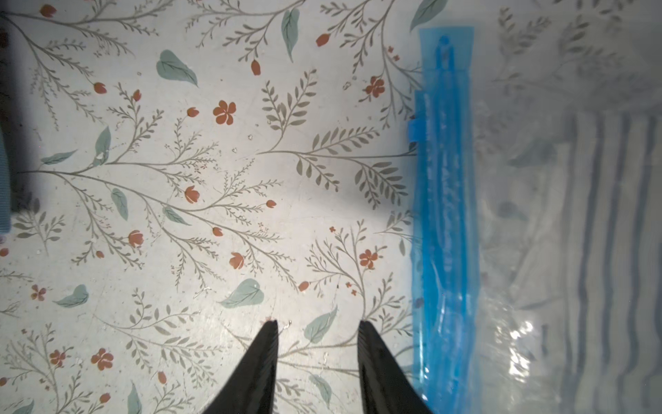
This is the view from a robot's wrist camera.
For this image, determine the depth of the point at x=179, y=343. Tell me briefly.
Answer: Roughly 6.9 inches.
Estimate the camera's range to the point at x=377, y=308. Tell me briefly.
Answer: Somewhere near 6.8 inches.
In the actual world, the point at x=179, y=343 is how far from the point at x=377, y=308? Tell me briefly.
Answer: My estimate is 5.9 inches.
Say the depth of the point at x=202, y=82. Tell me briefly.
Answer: 6.6 inches from the camera.
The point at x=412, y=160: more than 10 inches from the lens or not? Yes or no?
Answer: no
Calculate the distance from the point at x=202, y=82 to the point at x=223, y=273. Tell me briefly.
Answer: About 5.1 inches.
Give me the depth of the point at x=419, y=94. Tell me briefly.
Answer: About 6.5 inches from the camera.
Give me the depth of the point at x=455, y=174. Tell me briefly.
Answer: About 6.5 inches from the camera.
